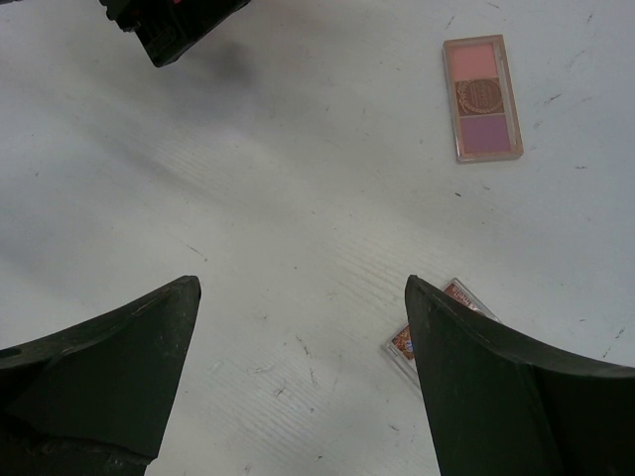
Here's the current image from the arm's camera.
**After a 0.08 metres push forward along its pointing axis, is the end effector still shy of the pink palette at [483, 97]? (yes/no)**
Yes.

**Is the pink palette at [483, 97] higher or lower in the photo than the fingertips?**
Higher.

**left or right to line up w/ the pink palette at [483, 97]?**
Right.

